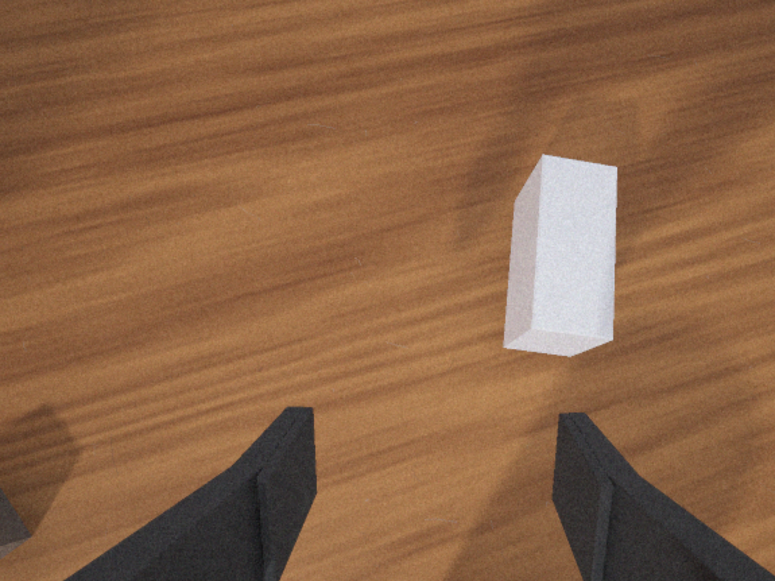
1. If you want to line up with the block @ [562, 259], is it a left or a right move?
right
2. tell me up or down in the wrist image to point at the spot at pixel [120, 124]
up
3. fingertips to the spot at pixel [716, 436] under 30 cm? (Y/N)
Y
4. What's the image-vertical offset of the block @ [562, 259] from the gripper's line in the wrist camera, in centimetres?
4.1 cm up
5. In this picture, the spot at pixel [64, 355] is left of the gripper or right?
left
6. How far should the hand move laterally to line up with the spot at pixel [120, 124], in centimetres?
13.9 cm left
